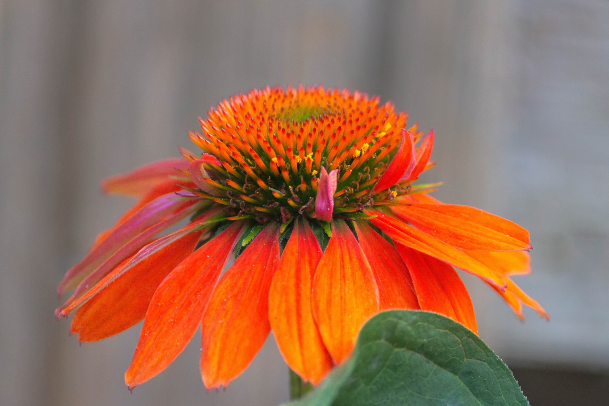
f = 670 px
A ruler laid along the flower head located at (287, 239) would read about 7 centimeters.
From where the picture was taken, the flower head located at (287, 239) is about 10 centimeters away.
